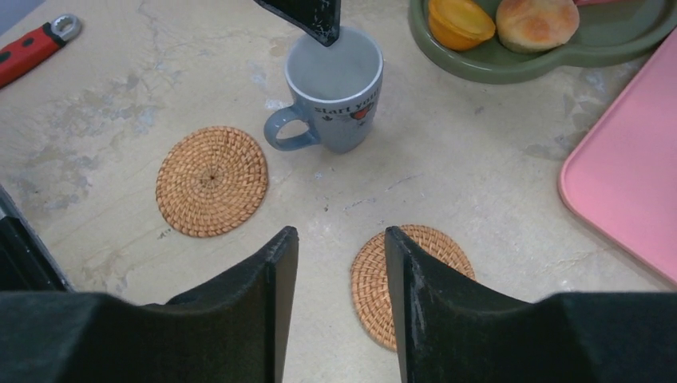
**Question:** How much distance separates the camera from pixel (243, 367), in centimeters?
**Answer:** That's 7.3 centimeters.

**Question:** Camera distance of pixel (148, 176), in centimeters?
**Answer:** About 33.2 centimeters.

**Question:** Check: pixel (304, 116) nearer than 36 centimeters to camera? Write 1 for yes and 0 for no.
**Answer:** 1

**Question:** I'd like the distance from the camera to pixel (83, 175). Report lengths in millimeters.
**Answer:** About 341 millimeters from the camera.

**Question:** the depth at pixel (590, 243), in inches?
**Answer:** Roughly 10.7 inches from the viewpoint.

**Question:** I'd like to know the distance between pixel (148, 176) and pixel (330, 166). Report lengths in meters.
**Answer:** Close to 0.178 meters.

